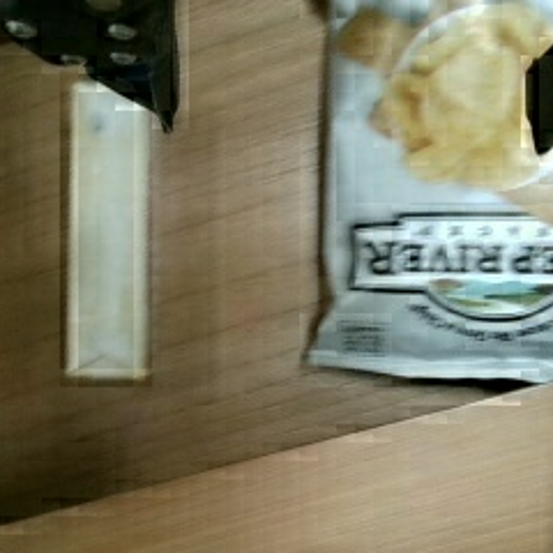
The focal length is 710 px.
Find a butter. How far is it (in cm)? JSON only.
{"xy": [107, 231], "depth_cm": 27.9}
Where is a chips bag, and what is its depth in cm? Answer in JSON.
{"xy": [491, 231], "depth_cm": 26.0}
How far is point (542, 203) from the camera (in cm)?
25.7
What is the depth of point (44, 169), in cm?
31.8
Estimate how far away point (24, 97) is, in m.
0.322
